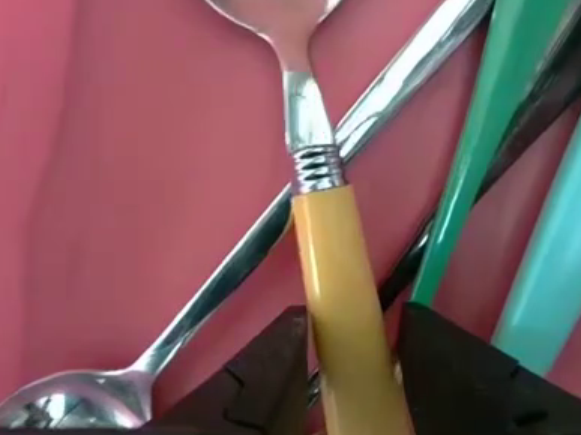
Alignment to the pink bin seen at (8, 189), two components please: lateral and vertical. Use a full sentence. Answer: Relative to where the gripper currently aims, the pink bin seen at (8, 189) lies 81 mm left and 27 mm up.
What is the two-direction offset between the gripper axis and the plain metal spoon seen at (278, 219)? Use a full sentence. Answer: The in-plane displacement between the gripper axis and the plain metal spoon seen at (278, 219) amounts to 17 mm left and 22 mm up.
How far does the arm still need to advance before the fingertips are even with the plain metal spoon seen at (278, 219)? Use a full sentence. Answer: The plain metal spoon seen at (278, 219) lies ahead of the gripper tips, along the gripper axis, by 9 mm.
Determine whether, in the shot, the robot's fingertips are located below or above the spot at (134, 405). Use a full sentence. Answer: The robot's fingertips appear above the spot at (134, 405) in the shot.
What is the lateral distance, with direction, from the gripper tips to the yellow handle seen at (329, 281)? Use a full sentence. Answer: The off-center distance of the yellow handle seen at (329, 281) from the gripper centerline is 6 mm left.
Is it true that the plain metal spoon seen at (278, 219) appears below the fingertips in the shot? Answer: No.
